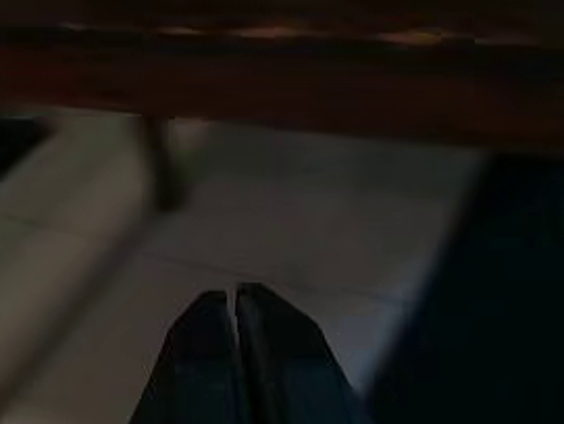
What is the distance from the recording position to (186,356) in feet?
0.276

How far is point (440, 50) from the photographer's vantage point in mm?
441

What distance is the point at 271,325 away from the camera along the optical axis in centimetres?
9.0

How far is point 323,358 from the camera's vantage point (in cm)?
8.5
